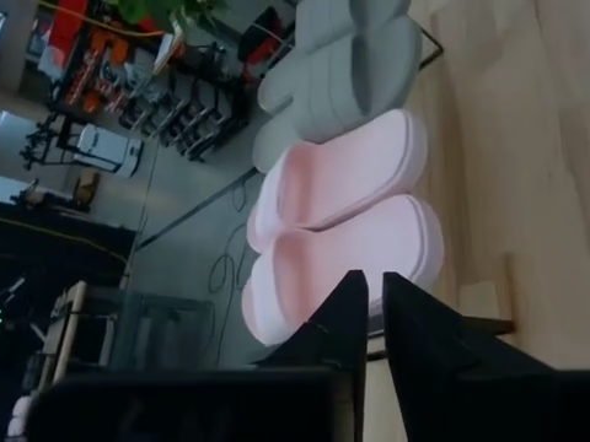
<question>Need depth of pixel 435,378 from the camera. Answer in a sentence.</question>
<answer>I'd say 6.3 centimeters.</answer>
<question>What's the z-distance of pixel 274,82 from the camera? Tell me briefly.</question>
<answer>53.5 centimeters from the camera.</answer>
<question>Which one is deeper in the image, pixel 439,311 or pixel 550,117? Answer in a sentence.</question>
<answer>Pixel 550,117 is farther.</answer>
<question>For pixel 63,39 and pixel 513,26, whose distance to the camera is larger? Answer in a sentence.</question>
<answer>I'd go with pixel 63,39.</answer>
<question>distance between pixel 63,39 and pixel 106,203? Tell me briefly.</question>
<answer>roughly 296.6 centimeters</answer>
